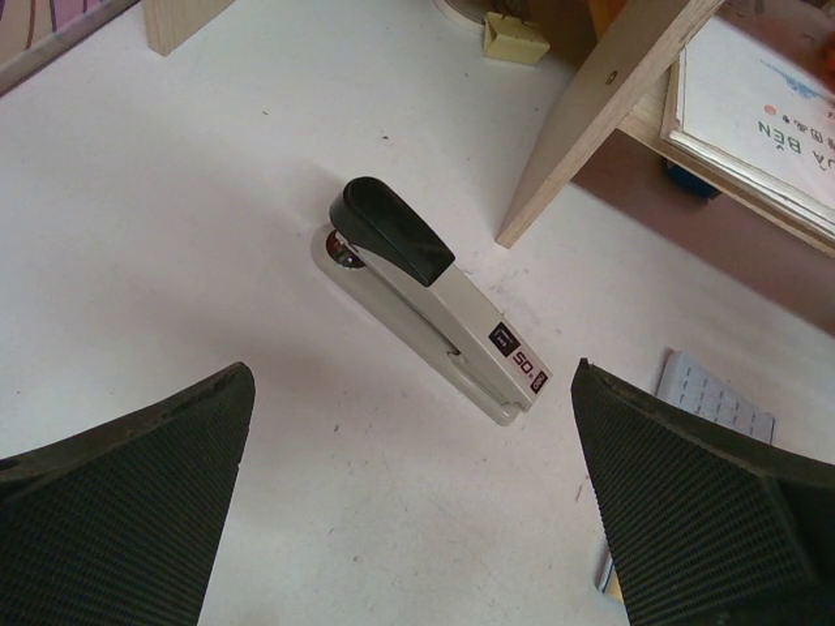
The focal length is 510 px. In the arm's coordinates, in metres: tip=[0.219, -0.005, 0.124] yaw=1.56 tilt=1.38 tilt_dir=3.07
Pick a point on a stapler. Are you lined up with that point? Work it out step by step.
Stapler: at (381, 253)
Spot straight below the gripper: (336, 457)
Error right in the image ≈ 0.007 m
Error up in the image ≈ 0.088 m
Image right, in the arm's axes = (cos(yaw), sin(yaw)) = (cos(1.56), sin(1.56)) = (0.011, 1.000)
Image up, in the arm's axes = (-sin(yaw), cos(yaw)) = (-1.000, 0.011)
Move = error right * image right + error up * image up = 0.007 * (0.011, 1.000) + 0.088 * (-1.000, 0.011) = (-0.088, 0.008) m
New position = tip + move = (0.219, -0.005) + (-0.088, 0.008) = (0.131, 0.003) m
Distance to move = sqrt((-0.088)^2 + 0.008^2) = 0.088 m
Lined up (within 0.02 m)? 0.088 >= 0.02, so no
